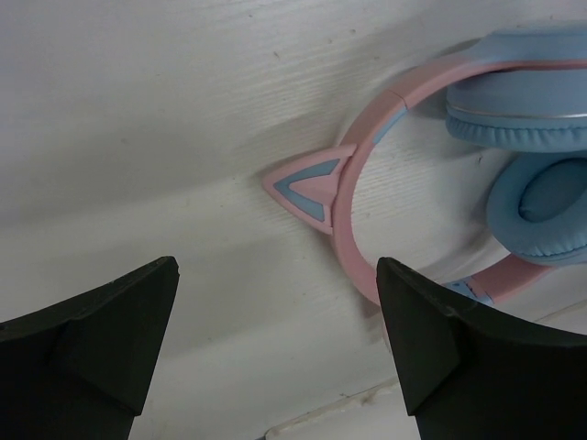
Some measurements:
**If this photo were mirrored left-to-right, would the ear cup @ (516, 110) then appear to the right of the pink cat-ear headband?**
No

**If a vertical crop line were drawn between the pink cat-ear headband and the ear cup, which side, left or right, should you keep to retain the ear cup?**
Right

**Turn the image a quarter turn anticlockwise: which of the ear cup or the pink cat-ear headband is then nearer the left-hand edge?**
The ear cup

